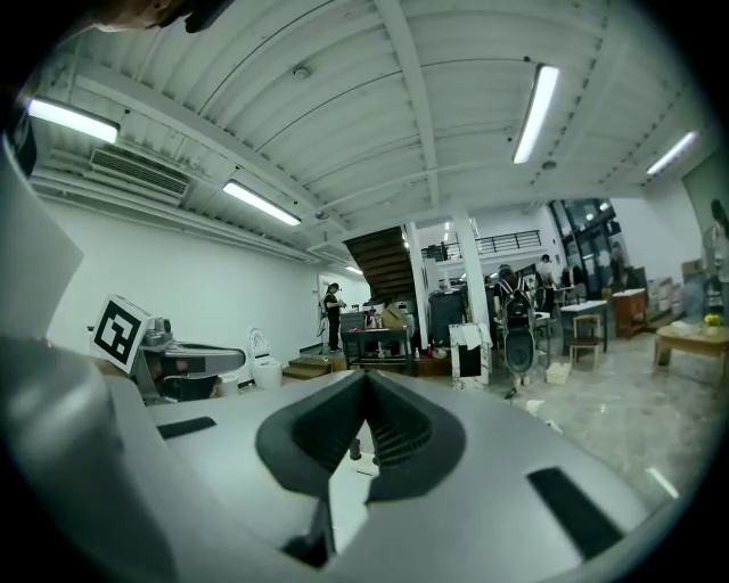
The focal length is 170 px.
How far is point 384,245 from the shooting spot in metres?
3.609

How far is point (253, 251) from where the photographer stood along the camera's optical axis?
9.609ft

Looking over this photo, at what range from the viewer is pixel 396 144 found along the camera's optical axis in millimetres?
1521

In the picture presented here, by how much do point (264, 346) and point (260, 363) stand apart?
319mm

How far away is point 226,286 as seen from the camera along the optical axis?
2374 millimetres

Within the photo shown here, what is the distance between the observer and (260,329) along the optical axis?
109.99 inches

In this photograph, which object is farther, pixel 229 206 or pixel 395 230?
pixel 395 230

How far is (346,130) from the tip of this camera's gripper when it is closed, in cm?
200.1

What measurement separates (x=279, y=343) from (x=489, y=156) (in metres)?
4.654

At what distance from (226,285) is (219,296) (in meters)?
0.228

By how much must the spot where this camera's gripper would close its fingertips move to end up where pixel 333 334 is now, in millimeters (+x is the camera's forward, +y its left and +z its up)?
(3570, 743, -965)

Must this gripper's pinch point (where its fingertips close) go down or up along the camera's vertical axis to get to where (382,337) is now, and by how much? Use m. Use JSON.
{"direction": "down", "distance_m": 0.621}

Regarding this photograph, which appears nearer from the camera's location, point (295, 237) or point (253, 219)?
point (253, 219)

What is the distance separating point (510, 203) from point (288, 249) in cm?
414.3

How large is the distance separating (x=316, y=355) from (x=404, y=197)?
141.24 inches

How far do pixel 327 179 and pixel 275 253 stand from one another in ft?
6.582

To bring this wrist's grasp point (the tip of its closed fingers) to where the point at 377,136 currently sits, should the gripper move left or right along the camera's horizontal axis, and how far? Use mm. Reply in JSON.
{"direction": "right", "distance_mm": 114}

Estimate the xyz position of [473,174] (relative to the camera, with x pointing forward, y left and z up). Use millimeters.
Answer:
(1944, -1509, 1616)

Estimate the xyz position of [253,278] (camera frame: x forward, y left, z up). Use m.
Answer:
(2.884, 2.141, 0.186)

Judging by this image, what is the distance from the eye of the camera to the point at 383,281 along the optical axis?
4521 millimetres

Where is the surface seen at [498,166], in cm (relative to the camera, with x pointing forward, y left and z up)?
(171.4, -180.5, 167.3)

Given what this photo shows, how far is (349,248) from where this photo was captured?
3.761 m

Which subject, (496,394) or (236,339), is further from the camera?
(236,339)

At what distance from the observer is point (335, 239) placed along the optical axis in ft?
10.875

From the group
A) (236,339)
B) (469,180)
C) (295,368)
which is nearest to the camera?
(469,180)

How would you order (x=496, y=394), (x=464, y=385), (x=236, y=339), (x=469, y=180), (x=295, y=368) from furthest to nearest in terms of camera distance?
1. (x=295, y=368)
2. (x=236, y=339)
3. (x=469, y=180)
4. (x=464, y=385)
5. (x=496, y=394)

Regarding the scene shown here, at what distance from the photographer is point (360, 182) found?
212.1 cm
